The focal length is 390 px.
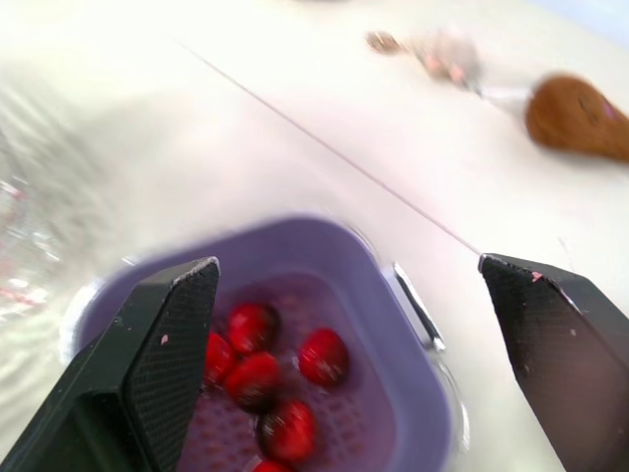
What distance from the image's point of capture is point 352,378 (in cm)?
22.1

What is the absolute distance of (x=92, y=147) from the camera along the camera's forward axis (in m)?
0.303

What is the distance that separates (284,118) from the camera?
1.133 ft

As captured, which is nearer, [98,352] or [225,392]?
[98,352]

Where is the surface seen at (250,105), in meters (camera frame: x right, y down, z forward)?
(-0.057, -0.115, 0.349)

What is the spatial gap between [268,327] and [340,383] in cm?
5.0

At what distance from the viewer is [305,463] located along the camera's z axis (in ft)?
0.645

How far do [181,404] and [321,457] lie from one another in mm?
154

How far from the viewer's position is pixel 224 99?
34.9 centimetres

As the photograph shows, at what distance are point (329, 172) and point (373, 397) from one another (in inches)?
6.90

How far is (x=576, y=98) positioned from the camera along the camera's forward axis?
0.334m

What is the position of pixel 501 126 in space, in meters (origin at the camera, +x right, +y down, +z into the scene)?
(0.176, -0.104, 0.367)

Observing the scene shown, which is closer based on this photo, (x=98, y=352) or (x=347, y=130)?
(x=98, y=352)

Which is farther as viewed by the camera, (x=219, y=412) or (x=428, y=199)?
(x=428, y=199)

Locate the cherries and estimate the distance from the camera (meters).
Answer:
(254, 347), 0.211 meters

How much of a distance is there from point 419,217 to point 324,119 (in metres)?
0.125

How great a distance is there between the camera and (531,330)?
7.9 centimetres

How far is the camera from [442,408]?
0.575 feet
